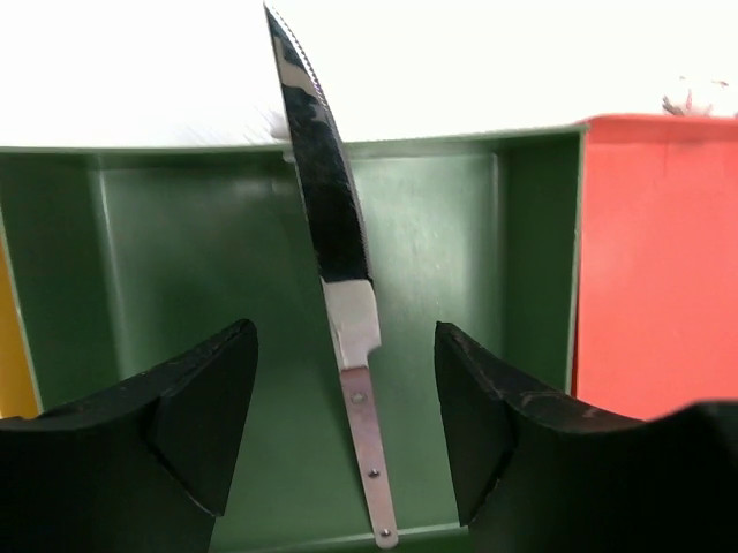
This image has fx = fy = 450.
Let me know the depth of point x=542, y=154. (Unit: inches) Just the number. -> 6.7
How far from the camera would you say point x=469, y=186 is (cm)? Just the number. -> 20.5
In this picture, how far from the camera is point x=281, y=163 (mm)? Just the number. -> 194
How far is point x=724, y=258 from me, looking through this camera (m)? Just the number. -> 0.224
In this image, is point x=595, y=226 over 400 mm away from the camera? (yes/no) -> No
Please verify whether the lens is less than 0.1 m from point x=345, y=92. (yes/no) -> No
